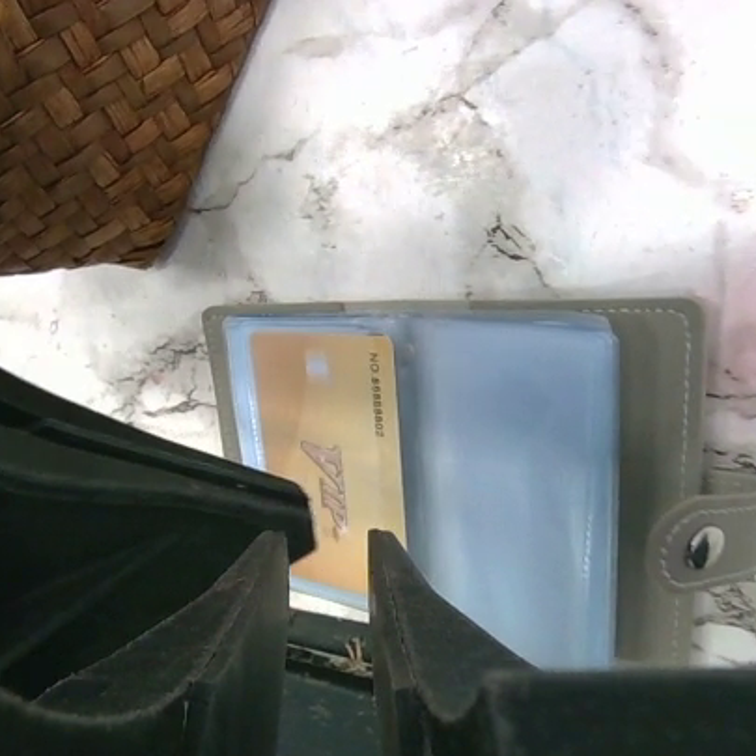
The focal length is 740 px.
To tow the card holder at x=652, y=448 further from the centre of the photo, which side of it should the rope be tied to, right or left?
right
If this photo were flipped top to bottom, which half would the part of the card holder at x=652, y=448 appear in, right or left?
right
